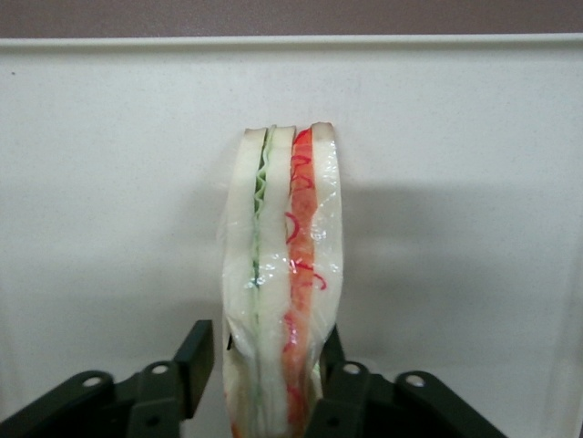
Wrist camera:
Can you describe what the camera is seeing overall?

A wrapped sandwich stands on end between the two black fingers of a gripper, with its layered filling facing the camera. Behind it is a plain, pale surface like the inside of a tray or bin, with soft shadows on it. A brownish strip shows beyond the pale edge at the top.

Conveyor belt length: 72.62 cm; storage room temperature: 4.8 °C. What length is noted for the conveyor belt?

The conveyor belt's length is noted as 72.62 cm.

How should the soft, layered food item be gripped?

Hold it gently with light, even pressure so the bread and filling don't get squashed.

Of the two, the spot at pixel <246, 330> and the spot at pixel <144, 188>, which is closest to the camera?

the spot at pixel <246, 330>

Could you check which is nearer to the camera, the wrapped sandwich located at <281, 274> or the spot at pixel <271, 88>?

the wrapped sandwich located at <281, 274>

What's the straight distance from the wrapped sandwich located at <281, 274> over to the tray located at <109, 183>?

121mm

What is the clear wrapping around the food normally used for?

It keeps the food clean and fresh and holds it together.

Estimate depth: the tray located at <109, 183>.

196mm

